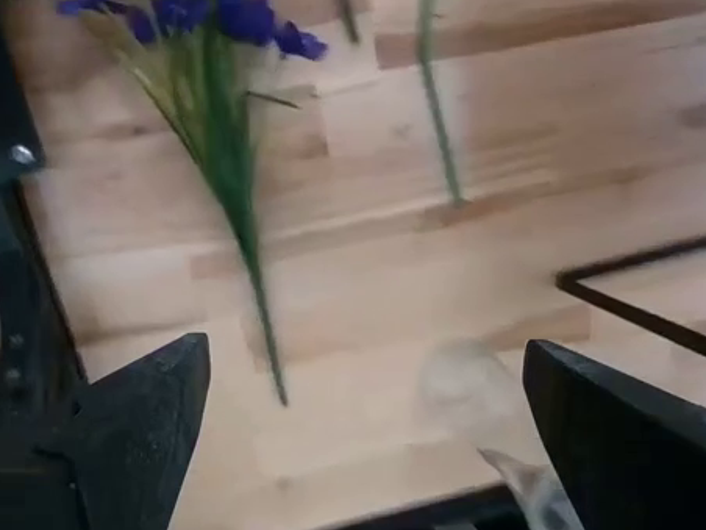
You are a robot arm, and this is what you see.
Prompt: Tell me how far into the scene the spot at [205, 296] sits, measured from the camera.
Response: About 319 mm

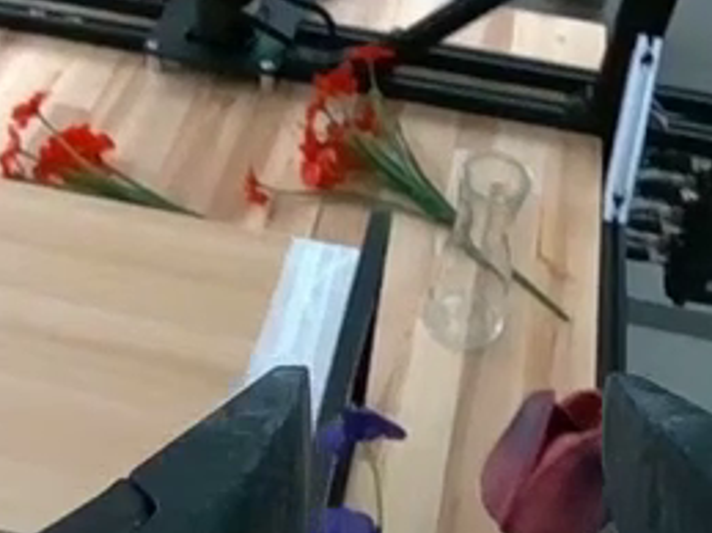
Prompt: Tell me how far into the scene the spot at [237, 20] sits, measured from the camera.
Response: About 805 mm

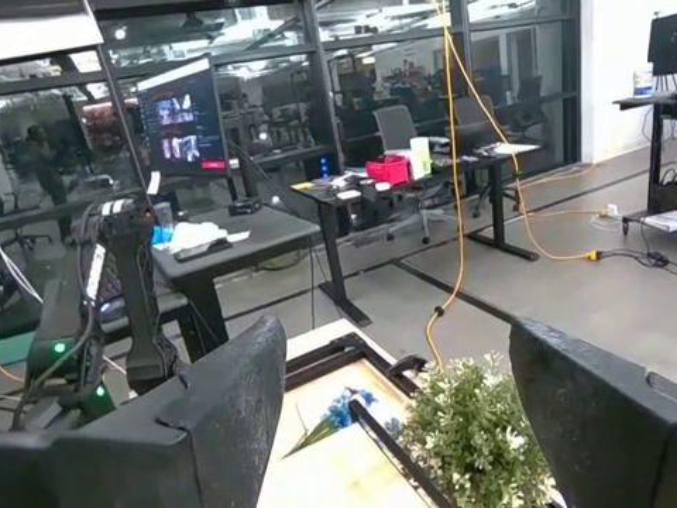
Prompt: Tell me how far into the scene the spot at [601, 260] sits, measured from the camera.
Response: About 3112 mm

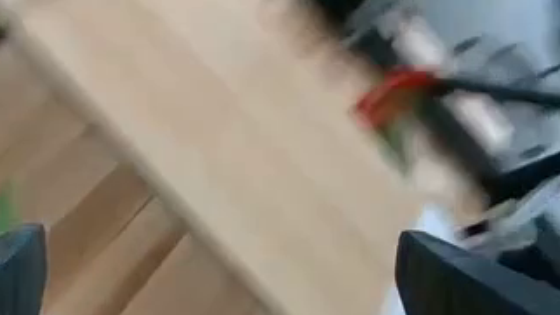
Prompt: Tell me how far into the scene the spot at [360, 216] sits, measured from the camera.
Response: About 432 mm

